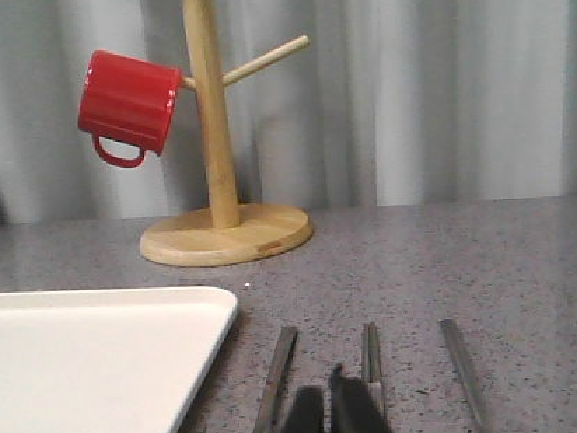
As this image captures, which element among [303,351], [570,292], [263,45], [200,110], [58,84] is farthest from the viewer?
[58,84]

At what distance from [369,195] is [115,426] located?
40.7cm

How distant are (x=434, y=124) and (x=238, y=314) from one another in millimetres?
304

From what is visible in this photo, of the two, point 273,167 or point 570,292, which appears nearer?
point 570,292

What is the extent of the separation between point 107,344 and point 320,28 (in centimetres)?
36.6

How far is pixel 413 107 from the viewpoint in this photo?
2.101 feet

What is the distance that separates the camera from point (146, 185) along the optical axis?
2.309 ft

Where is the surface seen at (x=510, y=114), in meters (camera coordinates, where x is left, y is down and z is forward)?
(-0.207, -0.095, 0.642)

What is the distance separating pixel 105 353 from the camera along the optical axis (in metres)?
0.405

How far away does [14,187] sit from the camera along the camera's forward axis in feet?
2.345

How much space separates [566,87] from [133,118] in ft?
1.252

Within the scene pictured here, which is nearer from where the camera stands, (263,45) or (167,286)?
(167,286)

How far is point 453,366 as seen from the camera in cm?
35.6

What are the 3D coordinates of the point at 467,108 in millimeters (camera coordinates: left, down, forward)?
(-168, -102, 649)

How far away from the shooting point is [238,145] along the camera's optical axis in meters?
0.688

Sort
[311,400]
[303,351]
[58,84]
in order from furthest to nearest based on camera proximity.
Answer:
[58,84], [303,351], [311,400]

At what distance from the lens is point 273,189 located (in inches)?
27.10

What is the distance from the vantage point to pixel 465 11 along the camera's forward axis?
24.62 inches

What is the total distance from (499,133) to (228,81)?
0.854 ft

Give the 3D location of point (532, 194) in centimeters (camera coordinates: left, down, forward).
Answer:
(-23.5, -2.2, 65.7)

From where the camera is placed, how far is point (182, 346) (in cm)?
40.3

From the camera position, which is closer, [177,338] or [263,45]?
[177,338]

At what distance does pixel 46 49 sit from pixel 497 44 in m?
0.427
